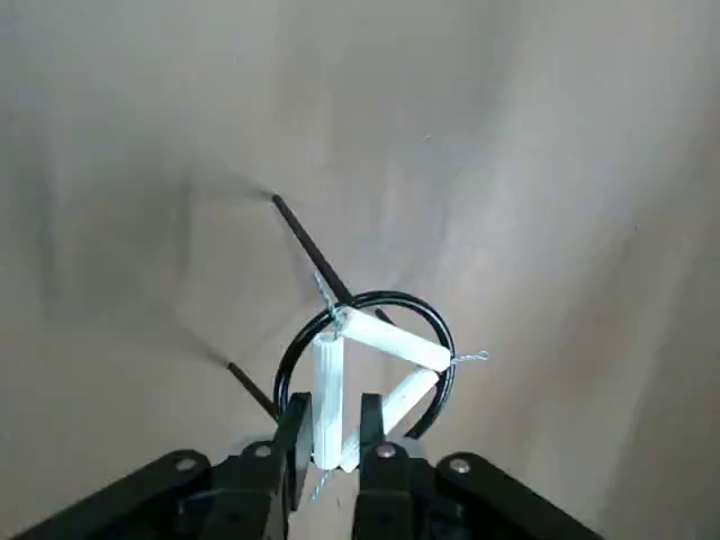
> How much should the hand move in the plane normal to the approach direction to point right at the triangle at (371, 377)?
Right: 0.013 m; down: 0.051 m.
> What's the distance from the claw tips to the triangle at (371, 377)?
0.186 m.
